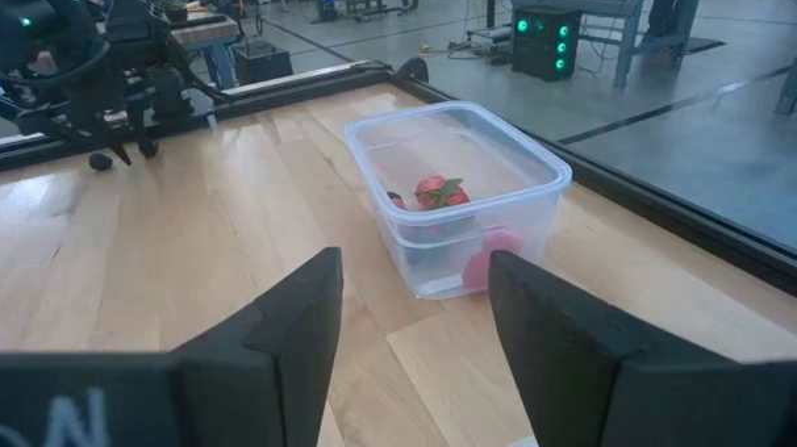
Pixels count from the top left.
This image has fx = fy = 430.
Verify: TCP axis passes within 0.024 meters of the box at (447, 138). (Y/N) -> N
